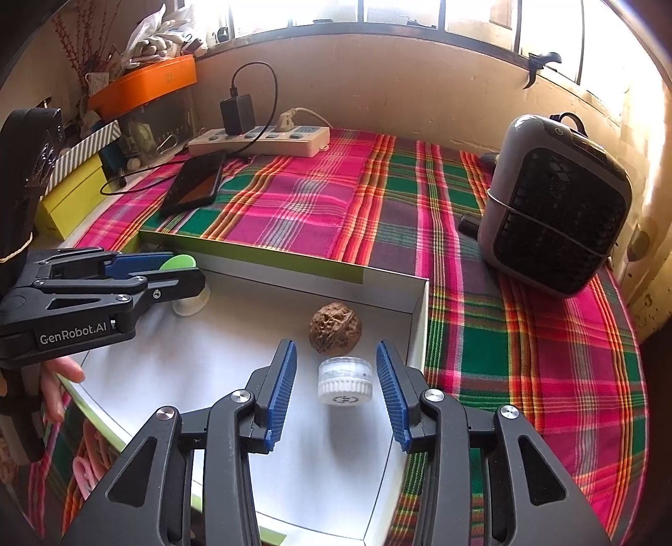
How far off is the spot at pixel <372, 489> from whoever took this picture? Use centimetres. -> 9.7 cm.
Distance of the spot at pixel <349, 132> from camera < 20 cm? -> No.
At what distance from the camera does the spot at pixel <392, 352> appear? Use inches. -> 4.2 in.
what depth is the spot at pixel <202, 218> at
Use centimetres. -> 24.3 cm.
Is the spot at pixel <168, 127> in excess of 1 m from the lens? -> No.
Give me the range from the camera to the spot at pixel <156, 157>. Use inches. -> 16.1 in.
